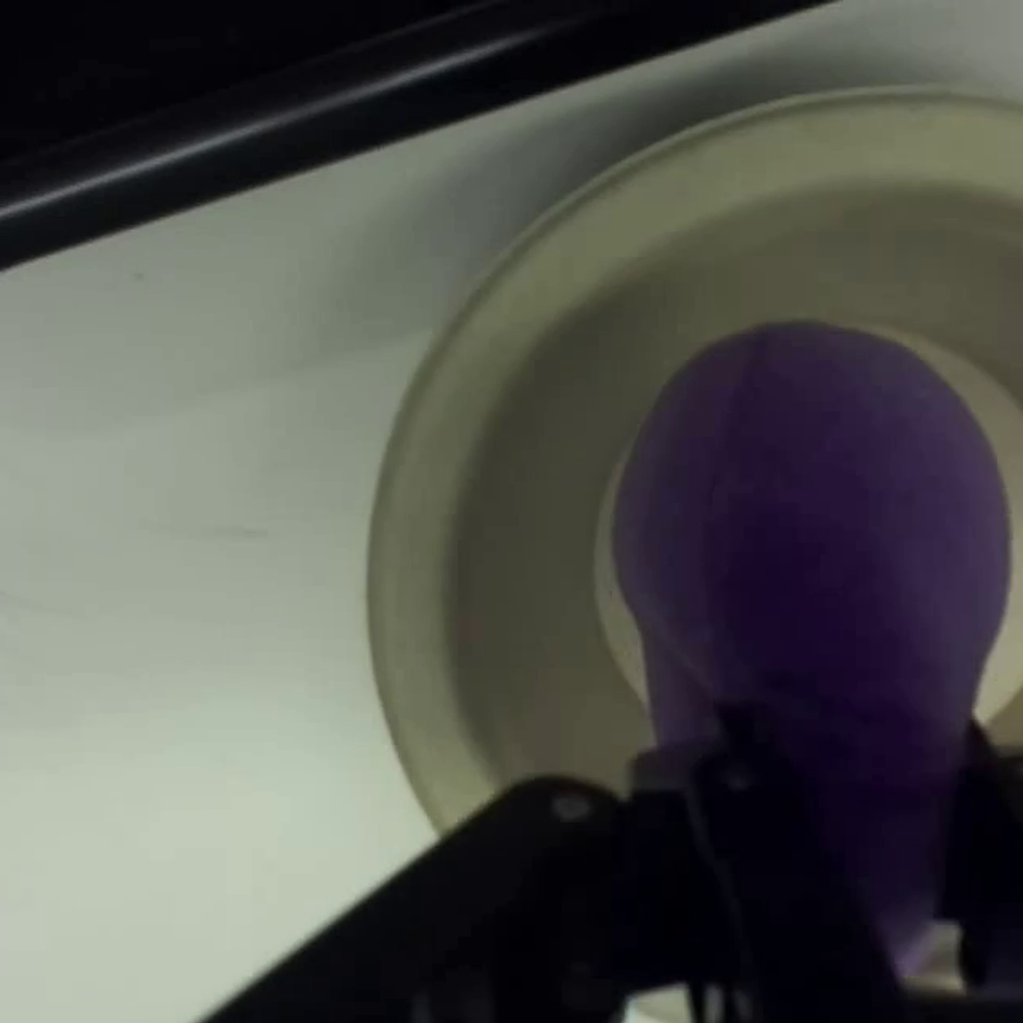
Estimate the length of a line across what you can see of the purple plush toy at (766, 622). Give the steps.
Physical size ≈ 4.5 cm
Endpoints: (622, 589), (981, 672)
Size in pixels = √((981 - 622)² + (672 - 589)²) = 368 px
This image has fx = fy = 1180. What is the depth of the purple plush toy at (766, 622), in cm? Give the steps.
Depth = focal length · physical size / size in pixels = 1180 · 4.5 / 368 = 14.4 cm
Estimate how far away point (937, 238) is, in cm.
17.9
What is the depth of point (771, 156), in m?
0.17
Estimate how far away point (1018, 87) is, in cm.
19.8
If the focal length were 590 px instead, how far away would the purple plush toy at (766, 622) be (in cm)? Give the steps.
Depth = focal length · physical size / size in pixels = 590 · 4.5 / 368 = 7.2 cm
